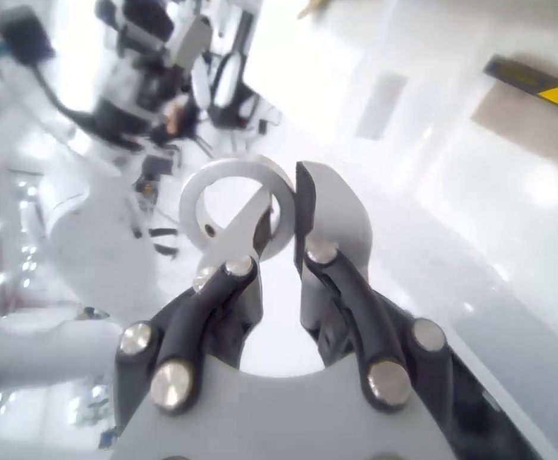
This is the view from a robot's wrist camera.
Would the surface at (120,59) be farther from the viewpoint than the surface at (551,301)?
Answer: yes
The surface at (438,148) — depth in inches? Answer in a sentence.
Answer: The camera is separated from the surface at (438,148) by 10.2 inches.
The surface at (551,301) from the surface at (120,59), distance in inches? Answer in a sentence.
Answer: Measured in 3D, the distance from the surface at (551,301) to the surface at (120,59) is 16.2 inches.
Identify the one closer to the camera: the surface at (417,138) or the surface at (310,76). Answer in a sentence.
Answer: Measured from the camera, the closer of the surface at (417,138) and the surface at (310,76) is the surface at (417,138).
For this image, determine the depth of the surface at (142,285). Report lengths in inches. Answer in a sentence.
Answer: By my estimate, the surface at (142,285) is 16.7 inches from the camera.
From where this photo was taken, how far away is the surface at (259,125) in inches? Answer in a sentence.
Answer: The distance from the camera to the surface at (259,125) is 96.0 inches.
